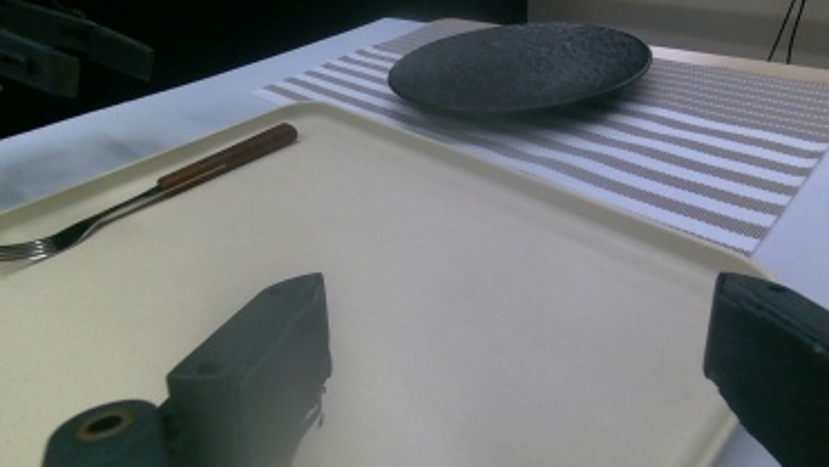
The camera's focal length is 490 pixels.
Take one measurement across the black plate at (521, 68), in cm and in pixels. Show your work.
Physical span ≈ 20.1 cm
Opposite edges: (389, 79), (651, 56)
Span in pixels = √((651 - 389)² + (79 - 56)²) = 263 px
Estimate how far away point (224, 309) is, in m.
0.22
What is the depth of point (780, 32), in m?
1.23
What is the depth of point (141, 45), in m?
0.34
